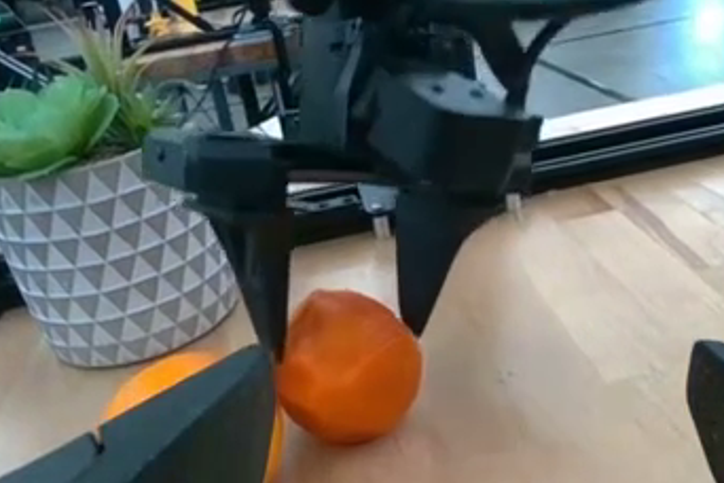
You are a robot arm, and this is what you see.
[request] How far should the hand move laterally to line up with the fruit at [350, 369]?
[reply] Maybe 4.5 centimetres to the left.
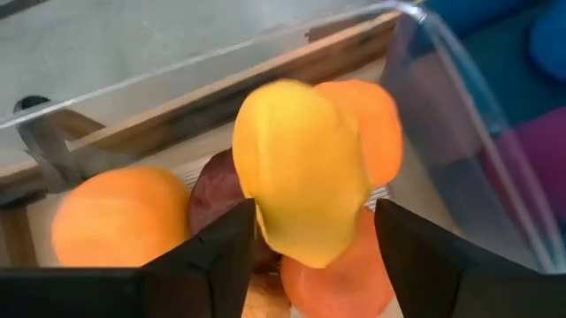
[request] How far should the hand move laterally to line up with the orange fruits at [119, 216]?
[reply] Maybe 9.8 centimetres to the left.
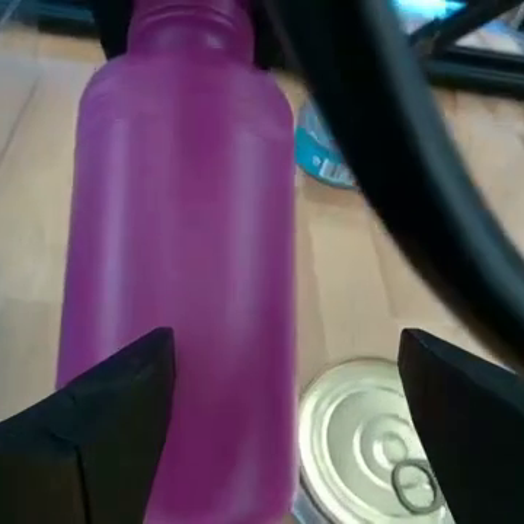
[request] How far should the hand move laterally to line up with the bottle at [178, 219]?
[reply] Maybe 2.6 centimetres to the left.
